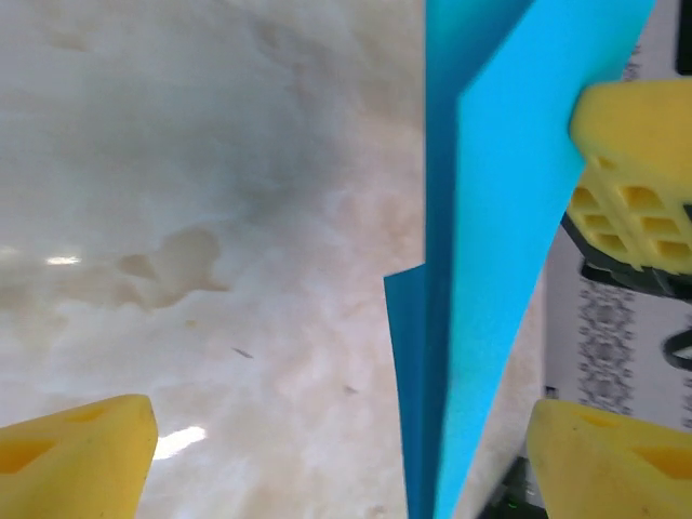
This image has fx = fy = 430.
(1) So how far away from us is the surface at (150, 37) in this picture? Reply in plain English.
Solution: Maybe 0.144 m.
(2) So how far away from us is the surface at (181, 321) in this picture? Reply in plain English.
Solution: Maybe 0.158 m.
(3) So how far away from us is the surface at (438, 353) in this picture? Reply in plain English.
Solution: Maybe 0.101 m.
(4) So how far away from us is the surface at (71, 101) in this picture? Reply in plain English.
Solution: Maybe 0.126 m.
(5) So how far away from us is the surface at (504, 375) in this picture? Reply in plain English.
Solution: Maybe 0.483 m.
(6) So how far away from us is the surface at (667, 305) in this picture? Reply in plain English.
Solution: Maybe 0.619 m.
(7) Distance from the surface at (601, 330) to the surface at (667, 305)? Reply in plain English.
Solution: Roughly 0.094 m in a straight line.
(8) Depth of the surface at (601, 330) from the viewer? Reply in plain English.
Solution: Close to 0.662 m.
